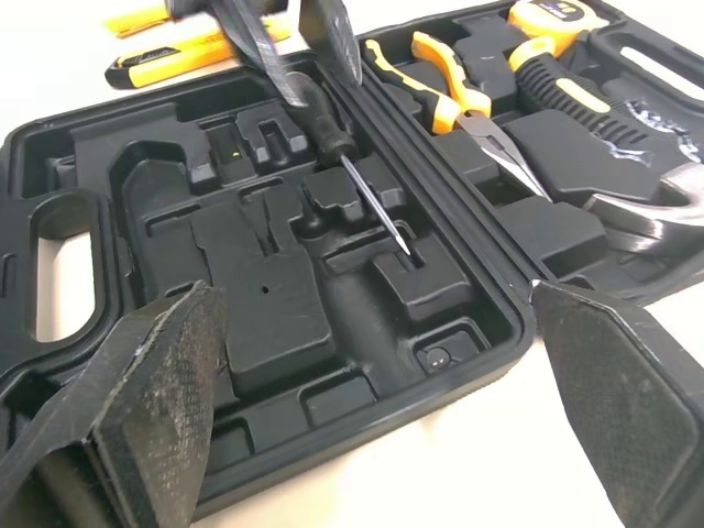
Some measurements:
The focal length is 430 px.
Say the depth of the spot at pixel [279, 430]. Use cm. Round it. ~15 cm.
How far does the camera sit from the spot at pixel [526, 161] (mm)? ~211 mm.
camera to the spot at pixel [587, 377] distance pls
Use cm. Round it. ~8 cm.
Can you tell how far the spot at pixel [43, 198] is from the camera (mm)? ~199 mm.
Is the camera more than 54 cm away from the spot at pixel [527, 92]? No.
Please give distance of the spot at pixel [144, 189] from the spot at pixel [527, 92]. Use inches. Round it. ~9 in.
